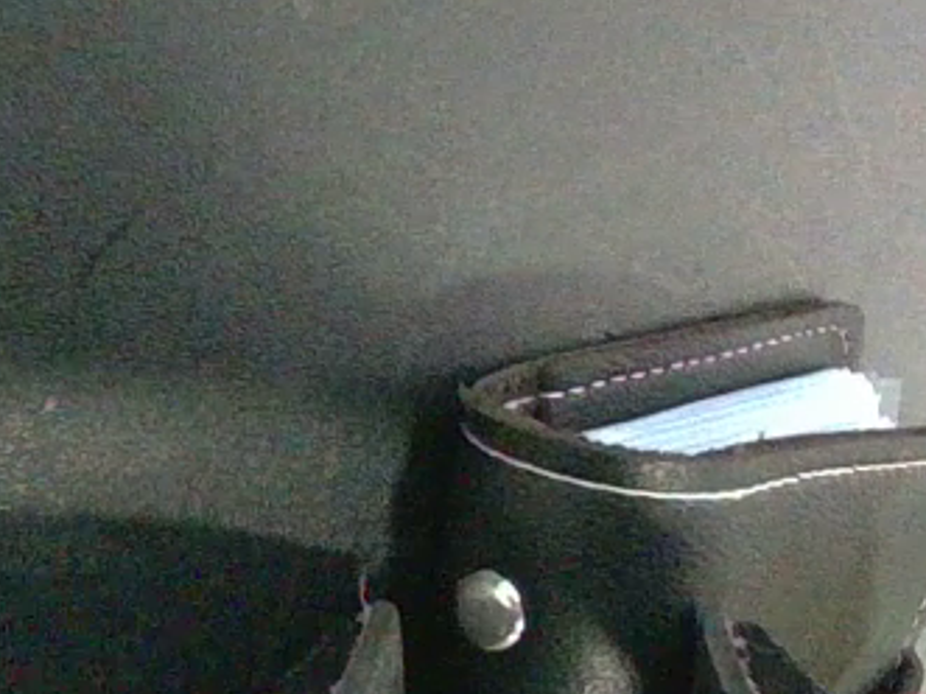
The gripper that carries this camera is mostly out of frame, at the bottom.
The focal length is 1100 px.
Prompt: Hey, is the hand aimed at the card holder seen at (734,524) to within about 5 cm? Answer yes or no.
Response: yes

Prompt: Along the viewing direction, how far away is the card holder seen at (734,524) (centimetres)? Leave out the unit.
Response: 9.2

